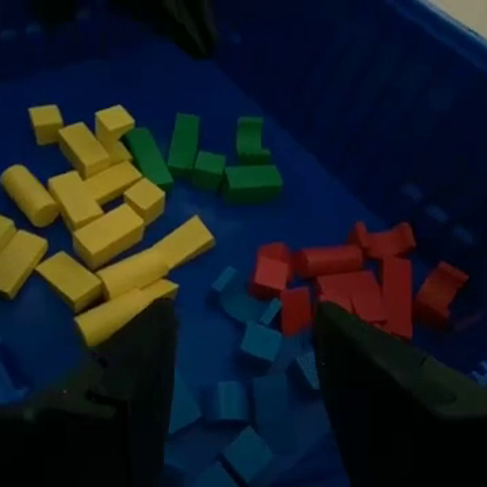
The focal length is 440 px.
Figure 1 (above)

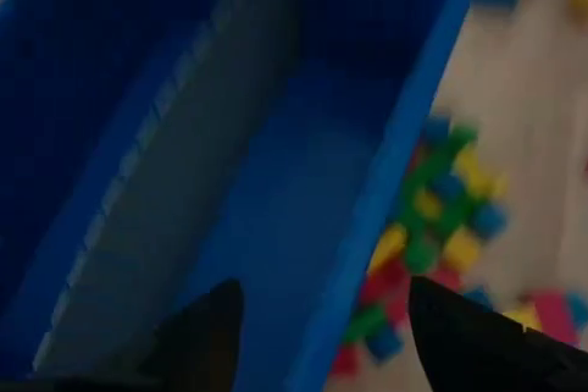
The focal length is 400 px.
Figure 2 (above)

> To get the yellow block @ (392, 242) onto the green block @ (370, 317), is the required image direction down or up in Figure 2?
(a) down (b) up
a
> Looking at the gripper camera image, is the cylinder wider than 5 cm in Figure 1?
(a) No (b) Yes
a
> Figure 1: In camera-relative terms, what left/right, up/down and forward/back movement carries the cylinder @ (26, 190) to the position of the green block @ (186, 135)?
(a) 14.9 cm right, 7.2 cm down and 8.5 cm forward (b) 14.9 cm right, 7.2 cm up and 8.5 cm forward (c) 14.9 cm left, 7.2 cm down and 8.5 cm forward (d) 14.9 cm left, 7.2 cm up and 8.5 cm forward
b
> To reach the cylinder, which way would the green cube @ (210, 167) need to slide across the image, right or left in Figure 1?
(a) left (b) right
a
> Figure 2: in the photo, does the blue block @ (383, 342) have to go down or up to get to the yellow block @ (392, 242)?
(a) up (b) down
a
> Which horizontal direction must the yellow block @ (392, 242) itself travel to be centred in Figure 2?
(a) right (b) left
b
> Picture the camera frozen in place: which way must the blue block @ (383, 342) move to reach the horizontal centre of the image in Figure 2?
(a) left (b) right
a
